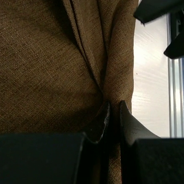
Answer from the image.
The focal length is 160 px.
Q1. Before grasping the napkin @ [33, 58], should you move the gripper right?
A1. Nope.

